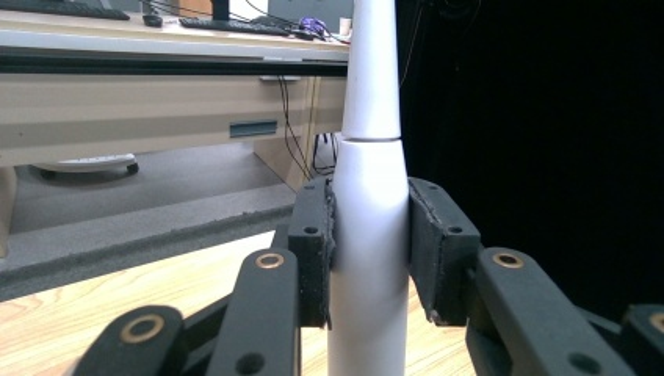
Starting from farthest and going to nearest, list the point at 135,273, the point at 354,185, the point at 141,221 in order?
the point at 141,221 → the point at 135,273 → the point at 354,185

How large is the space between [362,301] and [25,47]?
3.524 ft

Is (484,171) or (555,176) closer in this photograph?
(555,176)

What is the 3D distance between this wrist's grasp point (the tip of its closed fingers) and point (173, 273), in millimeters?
341

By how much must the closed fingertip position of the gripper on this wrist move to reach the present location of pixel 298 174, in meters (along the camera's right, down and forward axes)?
(-0.175, -0.073, 1.538)

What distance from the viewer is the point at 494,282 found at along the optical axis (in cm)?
6.3

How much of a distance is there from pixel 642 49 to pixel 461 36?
0.495 metres

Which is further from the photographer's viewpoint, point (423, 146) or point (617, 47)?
point (423, 146)

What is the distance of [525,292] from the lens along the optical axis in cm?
6.0

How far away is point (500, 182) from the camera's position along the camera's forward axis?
3.321 feet

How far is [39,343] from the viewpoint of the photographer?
29.1 cm

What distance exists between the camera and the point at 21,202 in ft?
4.389

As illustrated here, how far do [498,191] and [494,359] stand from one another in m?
1.064

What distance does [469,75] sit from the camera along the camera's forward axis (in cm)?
106.8

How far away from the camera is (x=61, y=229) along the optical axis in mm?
1242

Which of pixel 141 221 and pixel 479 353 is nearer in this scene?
pixel 479 353

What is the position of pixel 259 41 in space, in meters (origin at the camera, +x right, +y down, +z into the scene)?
(-0.256, -0.513, 1.184)

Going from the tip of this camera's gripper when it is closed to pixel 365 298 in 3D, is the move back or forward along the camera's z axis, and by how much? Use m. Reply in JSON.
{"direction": "back", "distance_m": 0.018}

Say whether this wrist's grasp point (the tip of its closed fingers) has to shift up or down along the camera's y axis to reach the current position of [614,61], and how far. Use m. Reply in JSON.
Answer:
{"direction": "up", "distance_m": 0.279}

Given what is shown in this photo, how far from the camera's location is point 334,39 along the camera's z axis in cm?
151.8

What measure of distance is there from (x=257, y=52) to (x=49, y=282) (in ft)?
3.211

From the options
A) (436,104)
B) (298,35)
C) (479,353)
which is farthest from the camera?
(298,35)

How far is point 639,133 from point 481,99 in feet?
1.355

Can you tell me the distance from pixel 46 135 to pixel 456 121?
130.2 cm

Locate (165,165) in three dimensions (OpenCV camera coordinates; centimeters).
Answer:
(-86.6, -11.9, 175.5)

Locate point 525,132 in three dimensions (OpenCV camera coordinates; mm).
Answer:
(526, -152, 922)

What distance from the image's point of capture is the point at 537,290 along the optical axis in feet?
0.198
